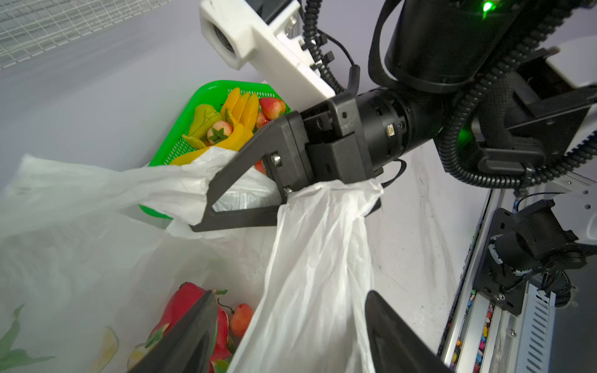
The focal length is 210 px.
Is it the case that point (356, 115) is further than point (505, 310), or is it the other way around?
point (505, 310)

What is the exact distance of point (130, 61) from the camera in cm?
43.3

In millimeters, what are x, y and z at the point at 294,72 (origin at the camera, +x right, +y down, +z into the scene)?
(1, -63, 128)

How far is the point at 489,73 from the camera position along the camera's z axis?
0.128 meters

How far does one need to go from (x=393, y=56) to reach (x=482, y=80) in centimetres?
5.6

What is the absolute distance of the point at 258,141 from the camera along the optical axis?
12.7 cm

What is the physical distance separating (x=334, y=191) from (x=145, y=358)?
9.8 centimetres

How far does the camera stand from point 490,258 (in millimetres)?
406

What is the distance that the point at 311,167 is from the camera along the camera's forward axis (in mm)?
138

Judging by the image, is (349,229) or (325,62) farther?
(325,62)

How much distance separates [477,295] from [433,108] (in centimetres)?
40.3

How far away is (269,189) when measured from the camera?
0.149m

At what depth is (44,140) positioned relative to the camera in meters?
0.388

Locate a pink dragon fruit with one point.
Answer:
[190,303]

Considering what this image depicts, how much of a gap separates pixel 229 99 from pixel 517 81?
0.528 metres

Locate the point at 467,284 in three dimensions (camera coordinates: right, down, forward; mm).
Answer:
(324, 175, 390)

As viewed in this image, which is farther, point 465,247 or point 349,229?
point 465,247

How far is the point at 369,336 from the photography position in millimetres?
90
